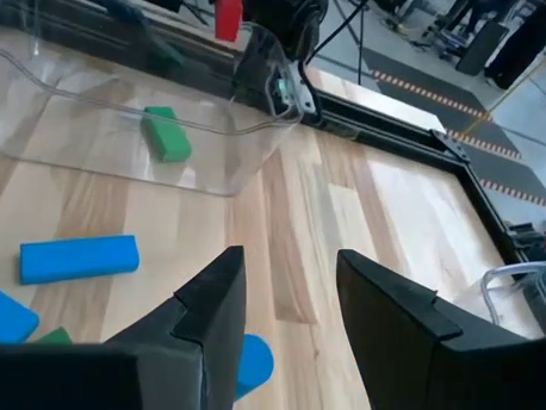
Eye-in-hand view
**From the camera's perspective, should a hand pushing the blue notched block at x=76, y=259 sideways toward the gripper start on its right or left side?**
left

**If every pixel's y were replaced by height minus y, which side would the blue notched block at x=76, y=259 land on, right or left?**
left

